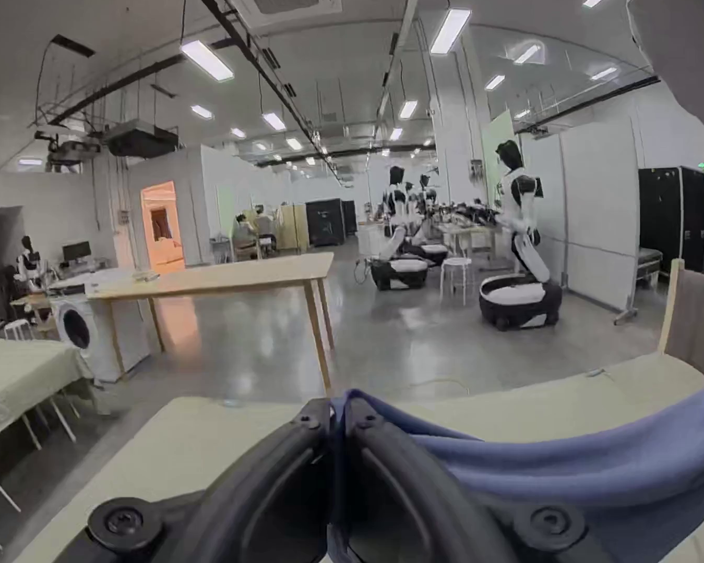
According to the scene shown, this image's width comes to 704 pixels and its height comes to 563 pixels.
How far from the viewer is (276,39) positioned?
475.4cm

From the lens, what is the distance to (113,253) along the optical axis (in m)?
5.470

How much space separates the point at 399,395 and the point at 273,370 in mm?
940

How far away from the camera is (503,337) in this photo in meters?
2.130

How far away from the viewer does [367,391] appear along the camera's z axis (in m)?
1.704

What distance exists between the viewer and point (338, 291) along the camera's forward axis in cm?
400.5

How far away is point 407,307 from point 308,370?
141.3 cm

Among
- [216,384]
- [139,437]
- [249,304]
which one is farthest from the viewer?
[249,304]

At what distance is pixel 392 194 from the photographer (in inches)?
132.82

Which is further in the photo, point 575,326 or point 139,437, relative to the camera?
point 575,326

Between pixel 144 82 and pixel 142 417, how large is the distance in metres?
7.470

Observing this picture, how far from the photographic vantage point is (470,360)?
74.42 inches

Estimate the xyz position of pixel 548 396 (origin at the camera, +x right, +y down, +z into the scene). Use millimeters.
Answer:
(624, 366, 764)

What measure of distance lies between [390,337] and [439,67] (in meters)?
5.306

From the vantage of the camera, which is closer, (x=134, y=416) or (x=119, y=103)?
(x=134, y=416)

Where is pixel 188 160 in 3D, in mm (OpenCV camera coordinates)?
(-3697, -2763, 5704)

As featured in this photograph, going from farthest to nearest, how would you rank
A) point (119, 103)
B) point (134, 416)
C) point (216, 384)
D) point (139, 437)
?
point (119, 103)
point (216, 384)
point (134, 416)
point (139, 437)

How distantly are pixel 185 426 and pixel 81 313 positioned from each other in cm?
169.4

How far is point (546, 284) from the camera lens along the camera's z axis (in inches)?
83.64

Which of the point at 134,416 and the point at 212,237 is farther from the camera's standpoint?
the point at 212,237

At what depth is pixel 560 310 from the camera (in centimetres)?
238.6

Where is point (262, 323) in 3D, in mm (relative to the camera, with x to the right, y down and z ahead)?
(-962, 463, 3076)

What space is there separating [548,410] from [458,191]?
5.106 m
